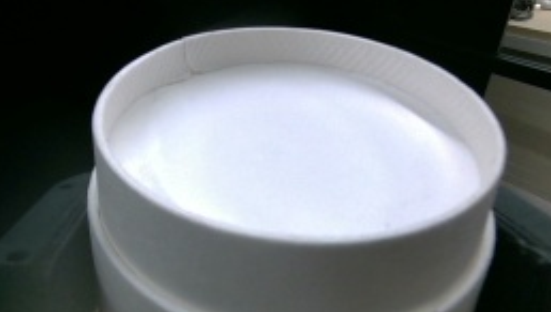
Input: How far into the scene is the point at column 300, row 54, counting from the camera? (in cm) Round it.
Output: ~11 cm
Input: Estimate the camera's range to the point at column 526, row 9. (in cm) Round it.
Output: ~154 cm
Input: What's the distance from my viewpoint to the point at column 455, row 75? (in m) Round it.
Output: ~1.18 m
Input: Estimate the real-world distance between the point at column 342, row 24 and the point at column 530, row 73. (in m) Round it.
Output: ~0.53 m
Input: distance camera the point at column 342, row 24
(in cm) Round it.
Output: ~140 cm
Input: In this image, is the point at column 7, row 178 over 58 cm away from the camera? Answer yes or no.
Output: yes
